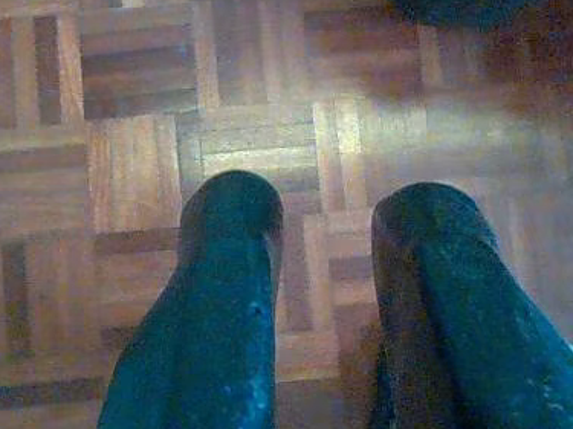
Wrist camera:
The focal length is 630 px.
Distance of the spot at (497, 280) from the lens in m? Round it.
0.07 m.
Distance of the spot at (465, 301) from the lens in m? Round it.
0.07 m.
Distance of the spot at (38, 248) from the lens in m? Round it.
0.63 m.
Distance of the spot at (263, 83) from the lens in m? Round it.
0.64 m.
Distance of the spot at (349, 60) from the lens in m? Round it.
0.64 m.
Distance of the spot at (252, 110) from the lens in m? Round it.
0.64 m.
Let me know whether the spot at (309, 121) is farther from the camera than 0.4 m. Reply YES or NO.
YES.
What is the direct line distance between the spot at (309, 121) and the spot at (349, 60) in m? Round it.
0.08 m.
